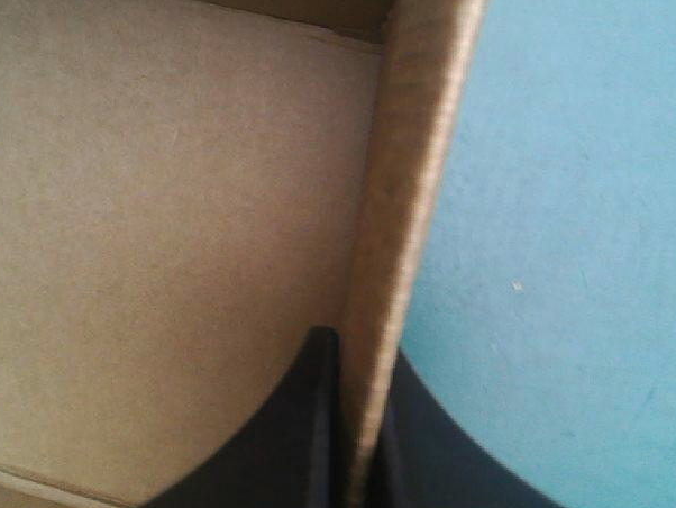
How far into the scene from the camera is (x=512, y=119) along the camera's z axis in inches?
9.31

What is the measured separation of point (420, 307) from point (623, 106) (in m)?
0.124

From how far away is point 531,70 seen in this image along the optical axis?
23.7cm

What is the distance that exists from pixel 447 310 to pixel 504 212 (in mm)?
49

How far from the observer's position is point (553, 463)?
0.775 ft

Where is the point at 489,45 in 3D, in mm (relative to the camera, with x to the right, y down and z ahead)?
(65, -89, 234)

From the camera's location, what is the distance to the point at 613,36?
0.781ft

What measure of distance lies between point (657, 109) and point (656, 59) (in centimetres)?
2.2

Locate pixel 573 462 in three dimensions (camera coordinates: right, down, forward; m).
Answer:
(0.097, 0.086, 0.236)

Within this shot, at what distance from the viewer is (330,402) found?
9.3 centimetres

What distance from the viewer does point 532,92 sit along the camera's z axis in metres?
0.237

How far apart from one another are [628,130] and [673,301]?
0.246 ft

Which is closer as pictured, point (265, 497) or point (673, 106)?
point (265, 497)

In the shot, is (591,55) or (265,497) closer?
(265,497)

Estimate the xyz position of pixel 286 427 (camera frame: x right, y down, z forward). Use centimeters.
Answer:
(-0.7, 2.5, 8.2)

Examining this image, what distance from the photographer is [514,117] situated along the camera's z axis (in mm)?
236

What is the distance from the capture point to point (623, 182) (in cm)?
23.8

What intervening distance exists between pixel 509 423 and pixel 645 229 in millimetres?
100

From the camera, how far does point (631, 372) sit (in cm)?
23.6
